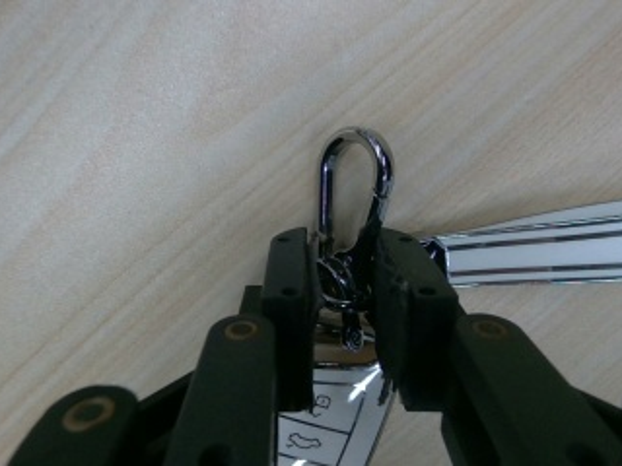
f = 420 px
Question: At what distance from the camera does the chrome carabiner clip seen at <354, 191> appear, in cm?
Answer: ~11.1 cm

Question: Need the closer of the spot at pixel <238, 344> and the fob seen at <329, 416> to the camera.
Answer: the spot at pixel <238, 344>

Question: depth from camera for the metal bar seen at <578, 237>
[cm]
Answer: ~11.5 cm

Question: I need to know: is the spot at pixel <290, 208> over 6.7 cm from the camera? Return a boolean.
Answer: true

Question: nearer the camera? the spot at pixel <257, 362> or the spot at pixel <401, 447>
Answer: the spot at pixel <257, 362>

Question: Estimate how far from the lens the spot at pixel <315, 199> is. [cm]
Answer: ~11.1 cm

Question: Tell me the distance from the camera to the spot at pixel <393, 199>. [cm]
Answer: ~11.3 cm

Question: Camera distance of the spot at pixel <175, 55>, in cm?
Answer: ~10.1 cm

